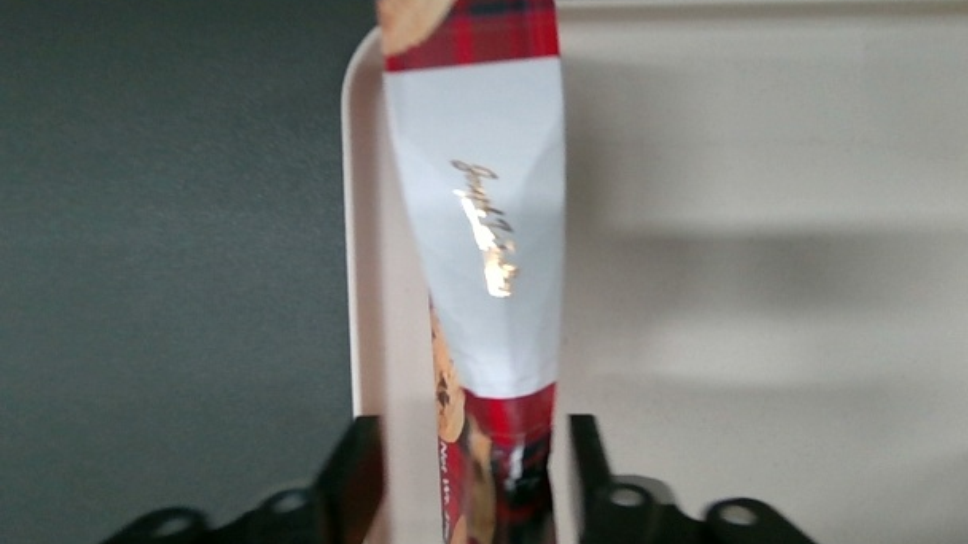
tell me up or down in the wrist image to point at the red cookie box near <486, 248>
Reply in plain English. -> Up, as the camera sees it.
How far across, left or right, is the red cookie box near <486, 248> from the jaws? [cm] Reply in plain English. -> Approximately 0.6 centimetres right.
